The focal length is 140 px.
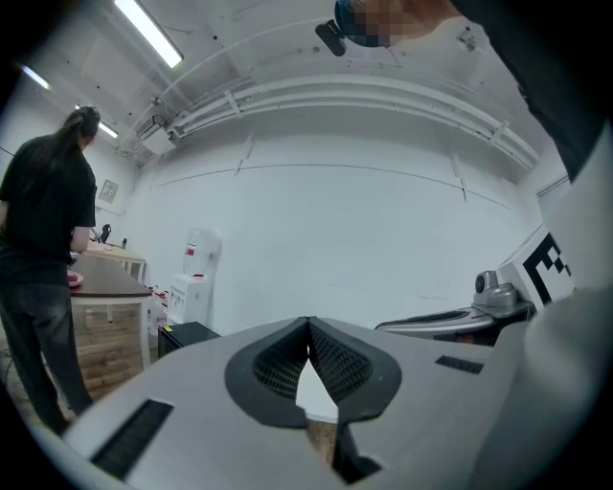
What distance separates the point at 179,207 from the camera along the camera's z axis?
5.381 feet

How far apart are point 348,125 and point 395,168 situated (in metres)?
0.789

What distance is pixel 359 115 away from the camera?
138.8 cm

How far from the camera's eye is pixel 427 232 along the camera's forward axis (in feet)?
3.318

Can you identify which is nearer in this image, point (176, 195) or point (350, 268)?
point (350, 268)

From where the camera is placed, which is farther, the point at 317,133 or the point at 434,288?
the point at 317,133

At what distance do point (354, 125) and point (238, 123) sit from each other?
1.788 m

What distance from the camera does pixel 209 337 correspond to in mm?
878

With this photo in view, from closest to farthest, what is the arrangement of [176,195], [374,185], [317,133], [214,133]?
[374,185], [317,133], [176,195], [214,133]

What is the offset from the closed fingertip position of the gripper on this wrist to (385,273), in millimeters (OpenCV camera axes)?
(600, 158, 915)

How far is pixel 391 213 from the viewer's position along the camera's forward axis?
1.101 meters

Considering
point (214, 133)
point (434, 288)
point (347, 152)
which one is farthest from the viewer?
point (214, 133)

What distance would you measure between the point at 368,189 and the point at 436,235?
71.9 cm

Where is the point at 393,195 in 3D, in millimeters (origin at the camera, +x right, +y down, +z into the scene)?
(762, -444, 1126)

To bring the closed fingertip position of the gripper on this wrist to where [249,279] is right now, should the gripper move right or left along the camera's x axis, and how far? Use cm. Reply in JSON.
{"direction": "left", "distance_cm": 51.5}

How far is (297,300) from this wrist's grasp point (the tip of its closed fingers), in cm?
107.1

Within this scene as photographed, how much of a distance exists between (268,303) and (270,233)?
2.018ft

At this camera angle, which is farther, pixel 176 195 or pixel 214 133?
pixel 214 133

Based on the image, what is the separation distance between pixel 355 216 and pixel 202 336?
1548 mm

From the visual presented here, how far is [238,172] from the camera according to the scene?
59.35 inches

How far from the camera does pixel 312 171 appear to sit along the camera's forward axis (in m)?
1.316

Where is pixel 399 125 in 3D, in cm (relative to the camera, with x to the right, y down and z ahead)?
(112.2, -145.0, 125.9)

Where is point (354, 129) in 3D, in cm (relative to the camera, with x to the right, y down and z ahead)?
(55.1, -133.3, 134.6)

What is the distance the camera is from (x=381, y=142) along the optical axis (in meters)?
1.254

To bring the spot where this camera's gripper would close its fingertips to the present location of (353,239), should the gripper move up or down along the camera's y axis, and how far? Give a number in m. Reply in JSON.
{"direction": "up", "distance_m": 0.103}

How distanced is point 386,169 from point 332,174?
52.4cm

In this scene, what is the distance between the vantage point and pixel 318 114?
1502 millimetres
